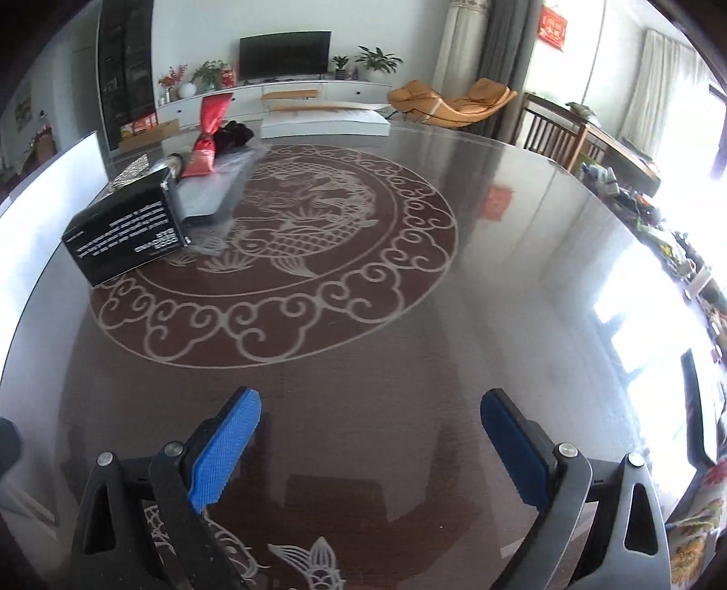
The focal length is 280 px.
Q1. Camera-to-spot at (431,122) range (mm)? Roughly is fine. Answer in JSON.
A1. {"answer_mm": 1676}

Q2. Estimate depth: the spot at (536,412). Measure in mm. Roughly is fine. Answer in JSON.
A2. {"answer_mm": 135}

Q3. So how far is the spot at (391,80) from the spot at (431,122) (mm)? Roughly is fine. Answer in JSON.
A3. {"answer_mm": 1037}

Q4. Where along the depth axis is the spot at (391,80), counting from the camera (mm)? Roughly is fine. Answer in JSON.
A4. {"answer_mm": 2085}

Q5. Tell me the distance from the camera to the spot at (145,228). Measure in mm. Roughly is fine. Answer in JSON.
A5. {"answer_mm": 150}

